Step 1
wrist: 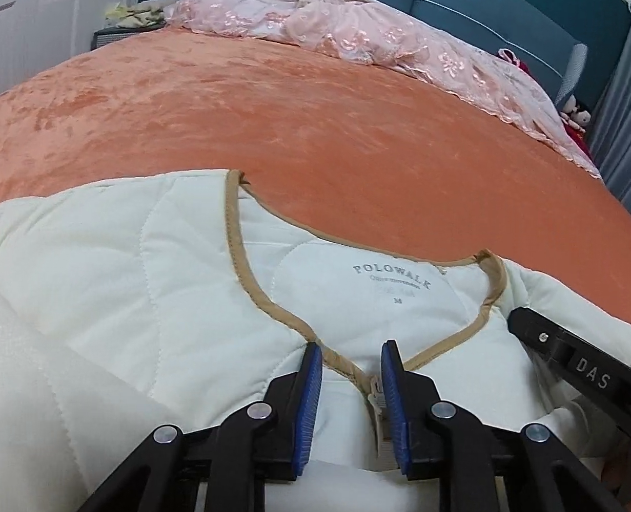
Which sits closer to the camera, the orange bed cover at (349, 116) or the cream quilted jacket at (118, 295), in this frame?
cream quilted jacket
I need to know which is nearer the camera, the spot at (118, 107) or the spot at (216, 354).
spot at (216, 354)
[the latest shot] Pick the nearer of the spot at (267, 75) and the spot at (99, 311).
spot at (99, 311)
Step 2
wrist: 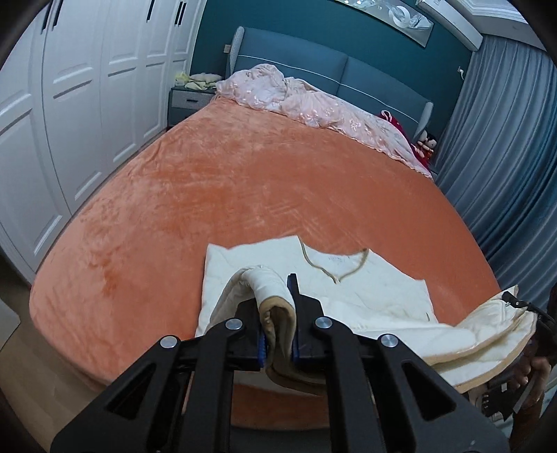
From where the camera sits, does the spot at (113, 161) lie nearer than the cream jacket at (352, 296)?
No
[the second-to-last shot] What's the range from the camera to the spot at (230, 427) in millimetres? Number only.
68
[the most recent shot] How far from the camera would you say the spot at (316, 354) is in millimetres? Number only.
62
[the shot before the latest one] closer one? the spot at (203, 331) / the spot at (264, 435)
spot at (264, 435)
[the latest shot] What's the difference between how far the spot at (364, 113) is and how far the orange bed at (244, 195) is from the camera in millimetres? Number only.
819
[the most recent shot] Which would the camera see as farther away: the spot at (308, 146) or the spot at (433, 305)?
spot at (308, 146)
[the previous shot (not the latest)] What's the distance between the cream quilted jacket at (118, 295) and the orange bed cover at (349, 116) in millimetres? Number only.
327
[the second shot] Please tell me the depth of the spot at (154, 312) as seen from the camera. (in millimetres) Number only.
278
